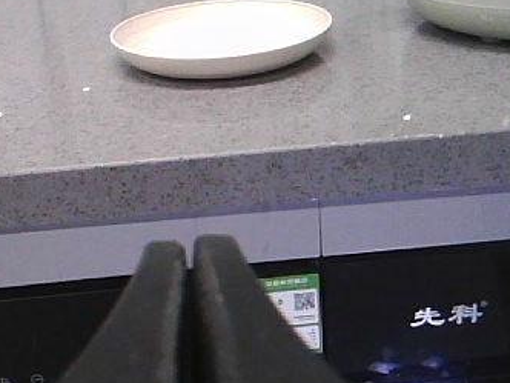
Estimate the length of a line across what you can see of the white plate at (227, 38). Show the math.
Real size ≈ 18.8 cm
Opposite edges: (111, 38), (321, 38)
Size in pixels = 321 - 111 = 210 px
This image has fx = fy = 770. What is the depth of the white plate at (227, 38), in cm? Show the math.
Distance from the camera = focal length * real size / size in pixels = 770 * 18.8 / 210 = 68.9 cm
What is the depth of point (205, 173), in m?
0.49
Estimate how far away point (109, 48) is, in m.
0.74
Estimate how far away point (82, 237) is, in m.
0.51
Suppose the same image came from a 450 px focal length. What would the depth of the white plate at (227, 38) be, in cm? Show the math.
Distance from the camera = focal length * real size / size in pixels = 450 * 18.8 / 210 = 40.3 cm
